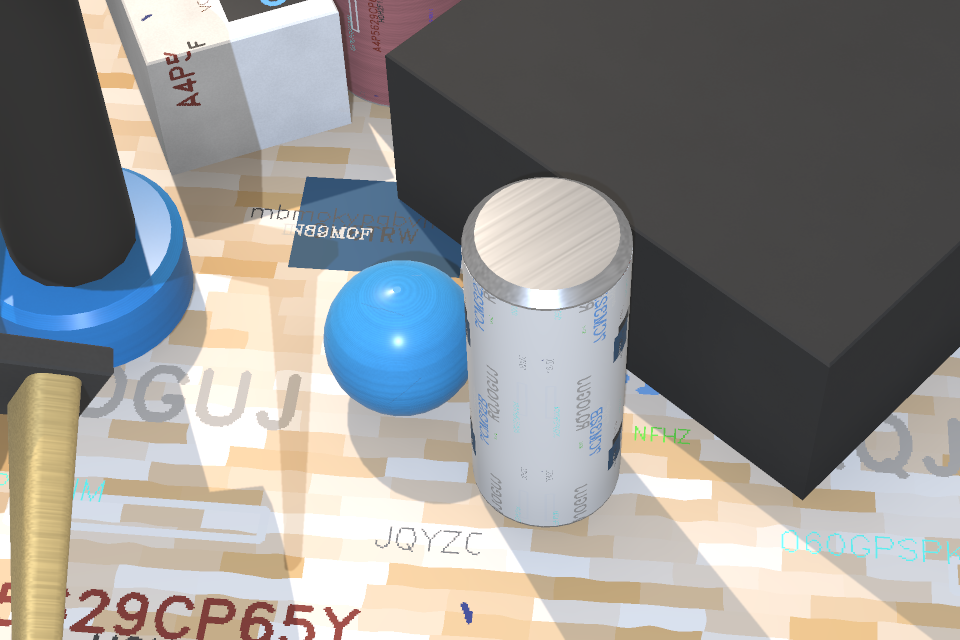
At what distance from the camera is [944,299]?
2.216ft

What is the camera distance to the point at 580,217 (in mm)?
595

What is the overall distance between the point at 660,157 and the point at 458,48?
0.091 metres

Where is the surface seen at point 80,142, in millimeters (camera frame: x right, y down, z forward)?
(-137, -61, 661)

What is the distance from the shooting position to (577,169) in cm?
67.6

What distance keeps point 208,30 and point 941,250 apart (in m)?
0.293

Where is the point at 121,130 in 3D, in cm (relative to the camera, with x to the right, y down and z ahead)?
(-15.0, -7.9, 80.6)

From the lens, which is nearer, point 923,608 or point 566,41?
point 923,608

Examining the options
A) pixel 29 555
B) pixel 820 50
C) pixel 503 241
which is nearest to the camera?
pixel 29 555

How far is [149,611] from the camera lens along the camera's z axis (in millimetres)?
667

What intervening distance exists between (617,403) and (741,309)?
0.052 m

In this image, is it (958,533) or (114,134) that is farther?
(114,134)

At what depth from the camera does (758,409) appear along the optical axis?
0.671 meters

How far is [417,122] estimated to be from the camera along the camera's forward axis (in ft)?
2.386

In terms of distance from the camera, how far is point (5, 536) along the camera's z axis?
0.687 m

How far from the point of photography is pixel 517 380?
2.005 ft

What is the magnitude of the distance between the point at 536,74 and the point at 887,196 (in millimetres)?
135
